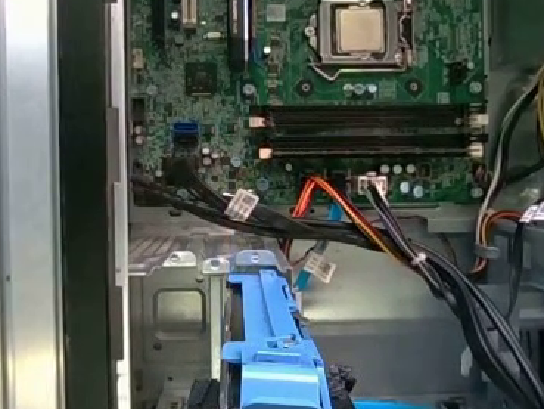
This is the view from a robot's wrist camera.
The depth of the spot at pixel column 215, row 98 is 39 centimeters.
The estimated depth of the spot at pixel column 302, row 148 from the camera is 39 centimeters.
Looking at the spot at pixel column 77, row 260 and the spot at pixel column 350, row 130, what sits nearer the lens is the spot at pixel column 77, row 260.
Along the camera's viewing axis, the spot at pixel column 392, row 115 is 40 centimeters out.
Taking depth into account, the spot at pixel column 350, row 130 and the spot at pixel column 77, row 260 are 22 centimeters apart.
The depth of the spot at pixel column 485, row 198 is 41 centimeters.
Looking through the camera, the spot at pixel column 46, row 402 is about 41 centimeters away.
